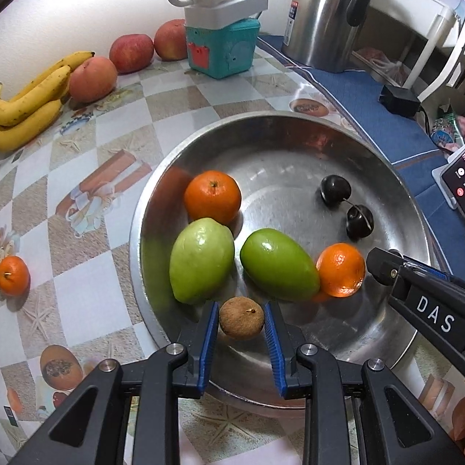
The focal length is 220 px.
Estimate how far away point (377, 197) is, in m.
0.181
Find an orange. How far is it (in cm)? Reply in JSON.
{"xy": [341, 263], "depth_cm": 13.5}
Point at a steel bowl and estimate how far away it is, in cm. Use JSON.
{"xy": [278, 156], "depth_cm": 19.1}
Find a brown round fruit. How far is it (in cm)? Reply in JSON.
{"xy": [239, 314], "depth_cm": 11.6}
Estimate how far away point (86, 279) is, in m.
0.149
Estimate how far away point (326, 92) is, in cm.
24.8
